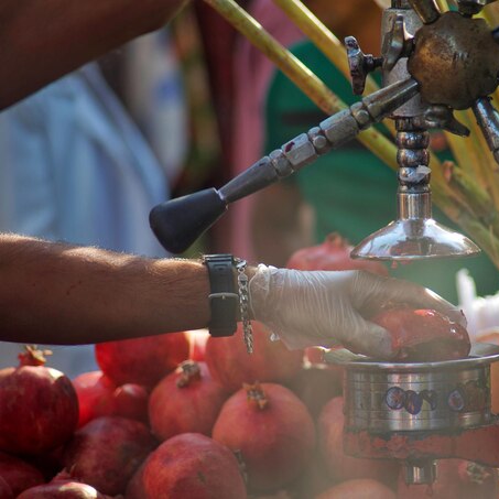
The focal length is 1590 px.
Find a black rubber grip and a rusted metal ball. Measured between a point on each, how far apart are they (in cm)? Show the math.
Black rubber grip: at (185, 218), depth ≈ 113.4 cm
Rusted metal ball: at (455, 61), depth ≈ 109.7 cm
Difference in the image plane ≈ 21.9 cm
Depth difference = 113.4 − 109.7 = 3.7 cm
Distance = √(difference in the image plane² + depth difference²) = √(21.9² + 3.7²) = 22.2 cm
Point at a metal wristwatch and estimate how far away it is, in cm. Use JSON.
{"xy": [223, 293], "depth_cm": 132.6}
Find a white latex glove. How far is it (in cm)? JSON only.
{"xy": [335, 307], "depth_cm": 128.6}
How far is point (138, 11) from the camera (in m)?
1.547
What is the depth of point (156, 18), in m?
1.561
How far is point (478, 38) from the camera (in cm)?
109.9
